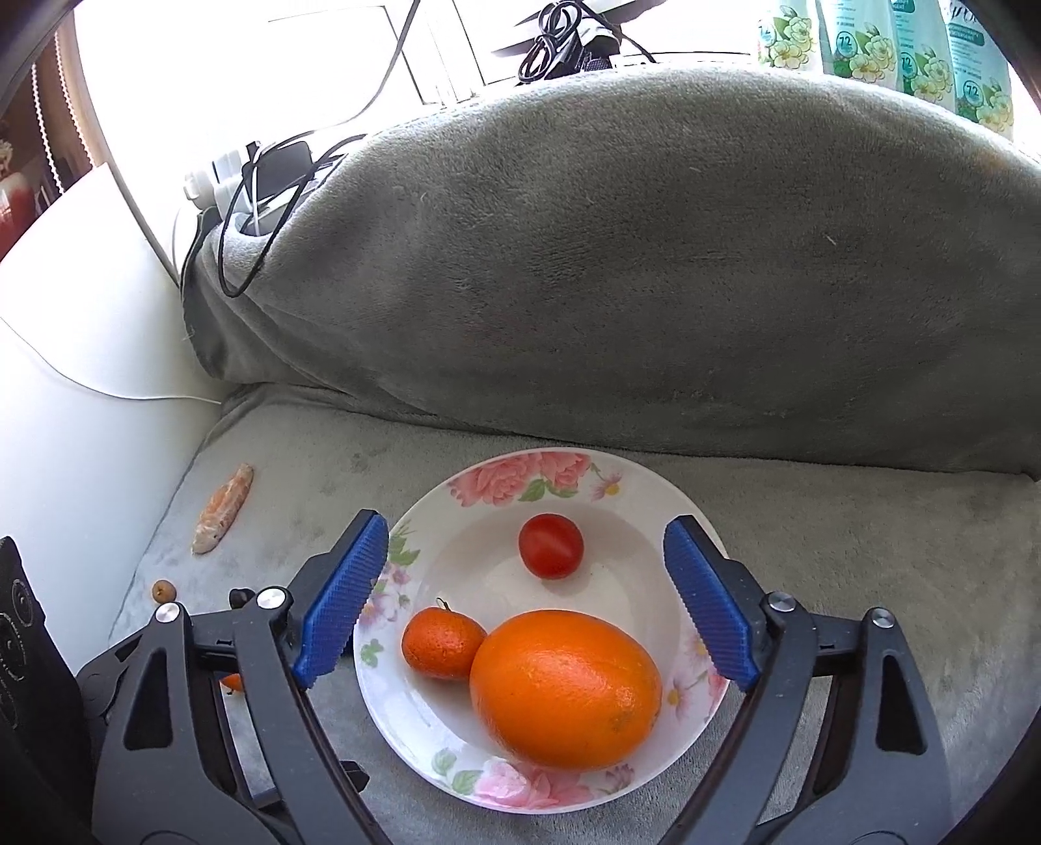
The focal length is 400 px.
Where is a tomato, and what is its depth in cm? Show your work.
Pixel: (550, 545)
Opposite edges: (518, 546), (584, 546)
Size in pixels = 584 - 518 = 66 px
Actual size: about 3.1 cm
Distance = focal length * actual size / size in pixels = 400 * 3.1 / 66 = 18.8 cm
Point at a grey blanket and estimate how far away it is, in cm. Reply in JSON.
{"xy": [846, 533], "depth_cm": 15.4}
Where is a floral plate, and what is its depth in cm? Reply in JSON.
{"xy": [664, 494], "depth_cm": 17.7}
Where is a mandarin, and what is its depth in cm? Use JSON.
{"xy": [443, 642], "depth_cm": 14.7}
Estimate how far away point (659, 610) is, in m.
0.16
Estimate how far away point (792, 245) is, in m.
0.11
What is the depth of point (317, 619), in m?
0.07
